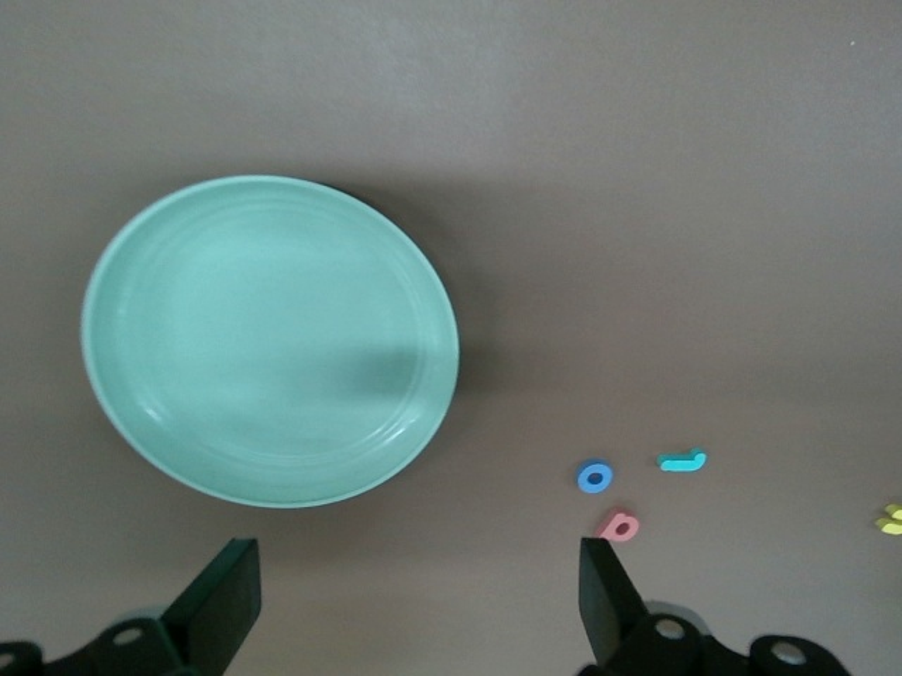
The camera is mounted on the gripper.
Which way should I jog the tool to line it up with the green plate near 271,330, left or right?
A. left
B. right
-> A.
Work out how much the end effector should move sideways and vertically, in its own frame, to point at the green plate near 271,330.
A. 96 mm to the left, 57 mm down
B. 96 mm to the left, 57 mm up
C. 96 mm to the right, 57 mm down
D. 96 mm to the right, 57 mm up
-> B.
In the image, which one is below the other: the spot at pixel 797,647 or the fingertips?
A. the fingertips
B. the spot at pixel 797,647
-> B.
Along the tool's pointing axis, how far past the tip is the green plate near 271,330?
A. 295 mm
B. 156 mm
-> B.
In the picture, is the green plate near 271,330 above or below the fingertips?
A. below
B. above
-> B.
